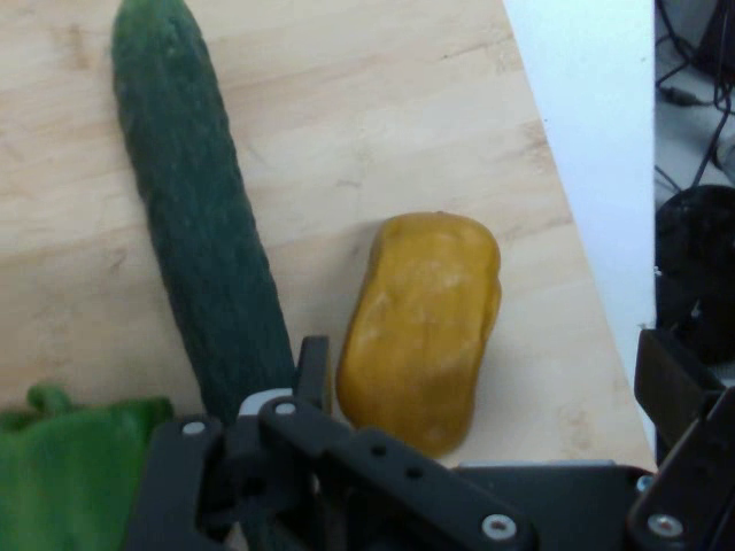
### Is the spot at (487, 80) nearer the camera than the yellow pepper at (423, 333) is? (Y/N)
N

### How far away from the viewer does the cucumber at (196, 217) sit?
25.5 cm

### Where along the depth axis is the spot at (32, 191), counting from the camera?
29.5 cm

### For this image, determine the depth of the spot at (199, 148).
25.9 cm

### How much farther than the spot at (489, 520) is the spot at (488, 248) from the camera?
15.7 cm

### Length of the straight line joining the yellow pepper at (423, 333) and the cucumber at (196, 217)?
9.3 cm

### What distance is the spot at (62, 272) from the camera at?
28.9 cm

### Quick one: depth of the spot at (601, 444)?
28.5 cm

